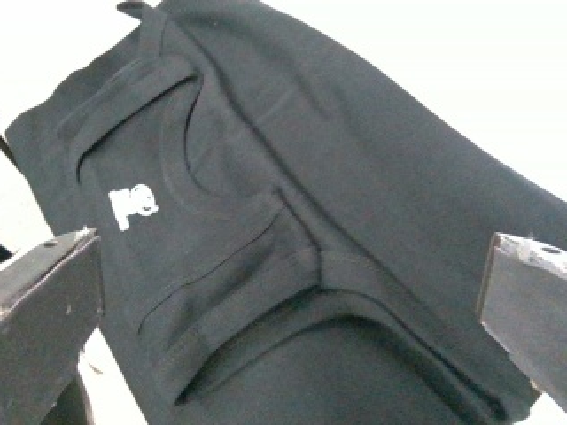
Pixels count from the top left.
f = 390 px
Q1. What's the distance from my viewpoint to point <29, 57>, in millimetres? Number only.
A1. 345

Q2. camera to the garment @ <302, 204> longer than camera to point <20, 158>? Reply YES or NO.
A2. NO

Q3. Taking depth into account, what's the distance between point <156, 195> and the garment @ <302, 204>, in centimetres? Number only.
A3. 9.1

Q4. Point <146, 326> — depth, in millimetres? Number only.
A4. 190

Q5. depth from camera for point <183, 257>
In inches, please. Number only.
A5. 7.9

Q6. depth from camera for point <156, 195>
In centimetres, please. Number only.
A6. 22.4

